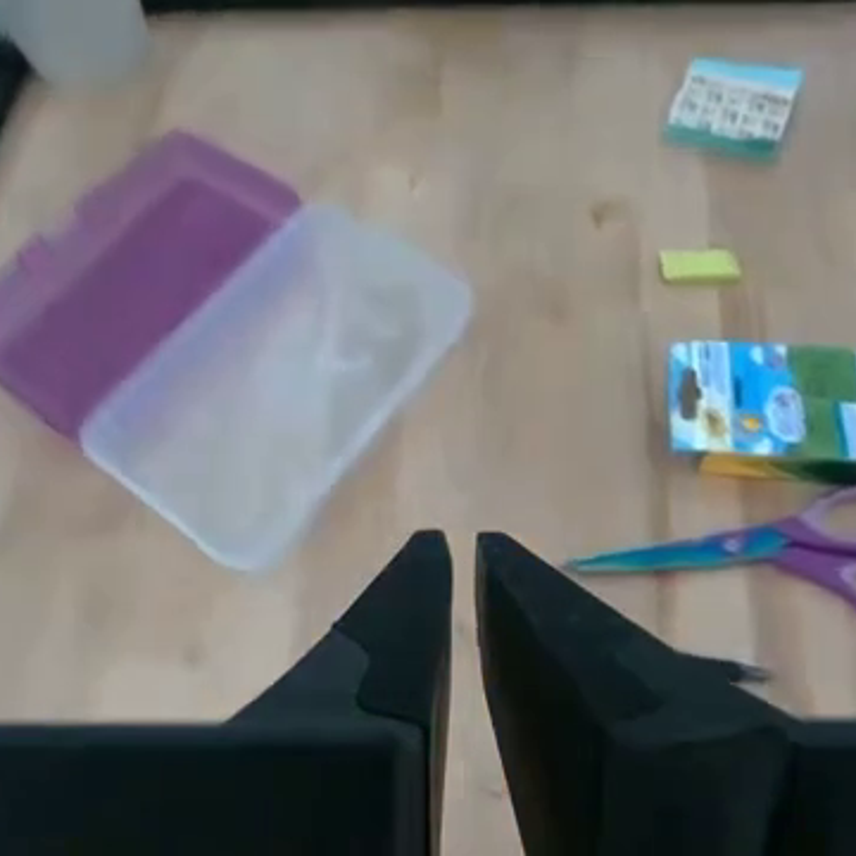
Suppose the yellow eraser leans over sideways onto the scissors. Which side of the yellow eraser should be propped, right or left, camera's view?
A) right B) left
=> A) right
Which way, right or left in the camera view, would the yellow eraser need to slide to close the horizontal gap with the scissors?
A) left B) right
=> B) right
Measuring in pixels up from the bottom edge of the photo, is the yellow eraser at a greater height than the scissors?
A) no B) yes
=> B) yes
